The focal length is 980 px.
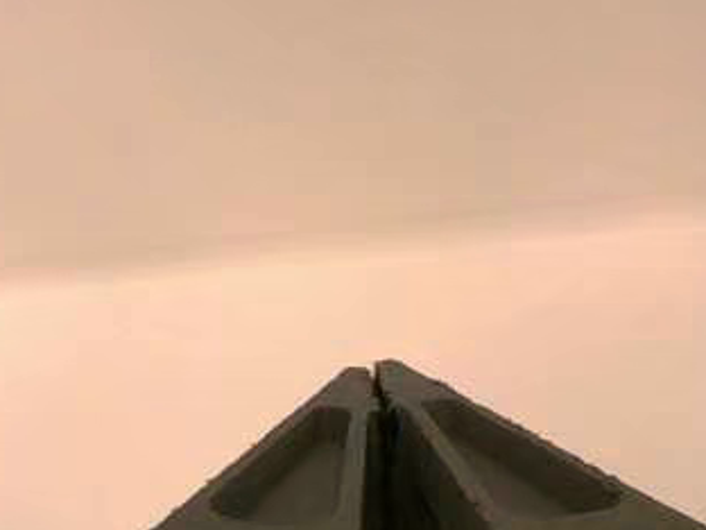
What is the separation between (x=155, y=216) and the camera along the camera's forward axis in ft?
1.89

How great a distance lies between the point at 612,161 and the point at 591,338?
0.425ft

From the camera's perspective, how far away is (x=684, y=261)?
0.59 metres

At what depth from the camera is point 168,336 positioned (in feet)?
1.79

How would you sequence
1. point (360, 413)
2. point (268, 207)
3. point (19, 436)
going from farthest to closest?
point (268, 207)
point (19, 436)
point (360, 413)

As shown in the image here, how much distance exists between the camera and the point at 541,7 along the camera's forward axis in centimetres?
53.5

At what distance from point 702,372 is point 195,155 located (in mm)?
300

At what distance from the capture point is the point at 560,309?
56.0 centimetres

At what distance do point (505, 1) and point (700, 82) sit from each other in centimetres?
14.4

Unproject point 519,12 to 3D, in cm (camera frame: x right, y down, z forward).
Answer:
(9.0, -13.8, 53.4)

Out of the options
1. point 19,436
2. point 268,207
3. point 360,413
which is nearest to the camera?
point 360,413

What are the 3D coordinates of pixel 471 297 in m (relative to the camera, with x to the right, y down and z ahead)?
(0.067, 0.019, 0.568)

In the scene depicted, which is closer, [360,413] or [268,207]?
[360,413]

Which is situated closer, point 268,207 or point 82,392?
point 82,392

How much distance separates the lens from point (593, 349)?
1.770 ft

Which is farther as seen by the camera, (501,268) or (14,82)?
(501,268)

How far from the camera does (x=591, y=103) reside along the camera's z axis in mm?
584

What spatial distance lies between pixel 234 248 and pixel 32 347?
0.432 feet

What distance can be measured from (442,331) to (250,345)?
0.11 m

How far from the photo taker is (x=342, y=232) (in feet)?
1.97

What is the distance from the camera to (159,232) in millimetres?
584

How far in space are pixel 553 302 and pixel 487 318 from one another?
0.04m

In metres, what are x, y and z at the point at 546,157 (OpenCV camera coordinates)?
(0.117, -0.066, 0.603)
